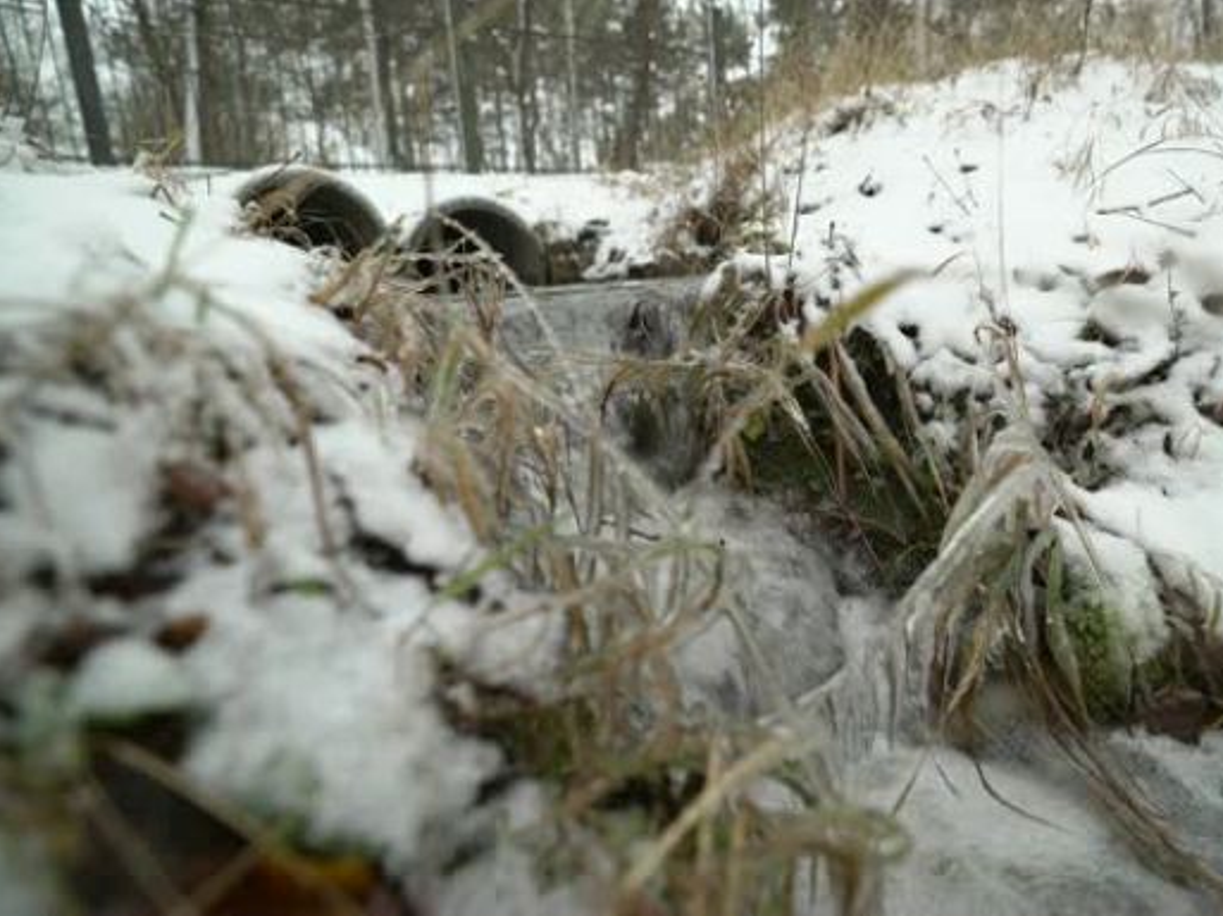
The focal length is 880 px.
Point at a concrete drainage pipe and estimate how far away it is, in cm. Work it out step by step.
Location: (311, 211)
Endpoints: (239, 189), (385, 232)
Span in pixels = sqrt((385 - 239)**2 + (232 - 189)**2) = 152 px
Physical span ~ 70.2 cm
Depth = focal length * physical span / span in pixels = 880 * 70.2 / 152 = 406.4 cm
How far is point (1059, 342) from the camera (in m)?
2.648
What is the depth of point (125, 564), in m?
1.292
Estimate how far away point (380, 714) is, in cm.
132.5
